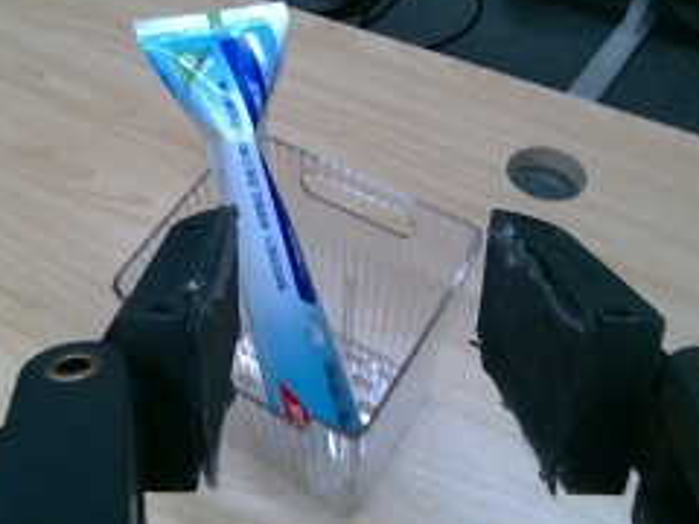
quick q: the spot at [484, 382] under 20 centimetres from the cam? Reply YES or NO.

NO

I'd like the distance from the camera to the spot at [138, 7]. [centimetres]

53.8 centimetres

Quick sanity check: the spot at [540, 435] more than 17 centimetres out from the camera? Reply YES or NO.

NO

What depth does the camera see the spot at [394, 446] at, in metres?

0.287 metres

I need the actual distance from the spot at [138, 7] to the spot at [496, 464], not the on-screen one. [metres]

0.472 metres

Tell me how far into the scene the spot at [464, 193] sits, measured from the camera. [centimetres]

40.2 centimetres

